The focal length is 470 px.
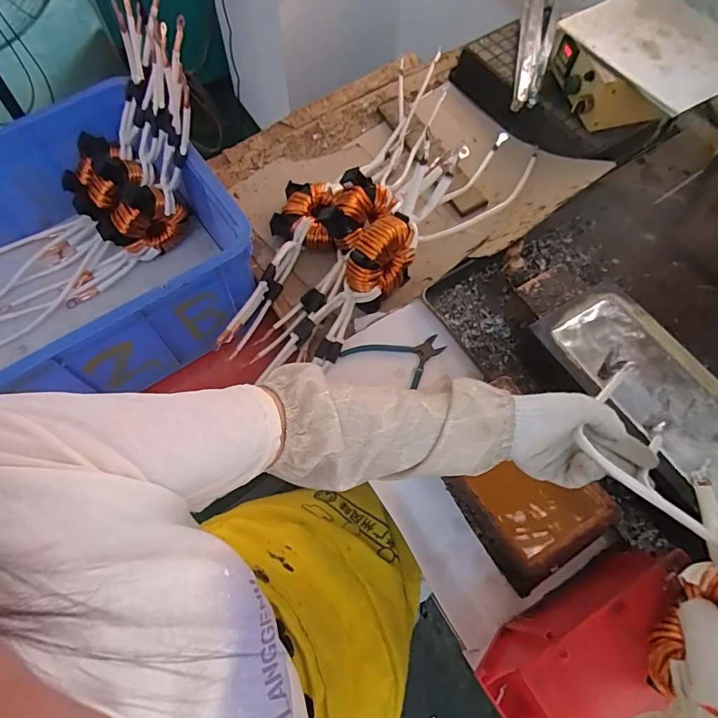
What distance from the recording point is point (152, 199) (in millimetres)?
711

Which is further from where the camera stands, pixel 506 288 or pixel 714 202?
pixel 714 202

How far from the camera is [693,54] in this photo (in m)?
0.776

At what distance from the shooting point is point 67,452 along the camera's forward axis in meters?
0.220

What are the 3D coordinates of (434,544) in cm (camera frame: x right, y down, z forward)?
(9.1, 23.4, 59.4)

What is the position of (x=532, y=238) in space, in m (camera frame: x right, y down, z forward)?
(0.274, -0.193, 0.780)

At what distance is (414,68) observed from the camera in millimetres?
975

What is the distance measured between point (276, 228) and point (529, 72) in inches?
21.15

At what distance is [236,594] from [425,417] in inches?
8.81

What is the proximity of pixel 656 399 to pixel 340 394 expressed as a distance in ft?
1.331

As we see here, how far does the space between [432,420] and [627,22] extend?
2.581 feet

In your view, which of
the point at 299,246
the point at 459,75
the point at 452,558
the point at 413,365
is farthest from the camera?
the point at 459,75

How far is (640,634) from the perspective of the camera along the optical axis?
454mm

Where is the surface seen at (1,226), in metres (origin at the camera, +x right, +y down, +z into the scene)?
(-0.639, -0.236, 0.793)

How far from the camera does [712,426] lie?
56.6cm

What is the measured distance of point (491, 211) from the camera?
0.752m

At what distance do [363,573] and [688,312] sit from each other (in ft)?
1.969

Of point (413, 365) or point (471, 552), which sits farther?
point (413, 365)

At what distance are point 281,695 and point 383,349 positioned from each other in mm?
468

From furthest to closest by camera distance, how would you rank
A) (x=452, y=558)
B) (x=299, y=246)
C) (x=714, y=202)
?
(x=714, y=202) → (x=299, y=246) → (x=452, y=558)

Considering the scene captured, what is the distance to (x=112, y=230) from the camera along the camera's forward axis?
72.2 centimetres

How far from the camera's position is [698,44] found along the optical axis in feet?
2.577
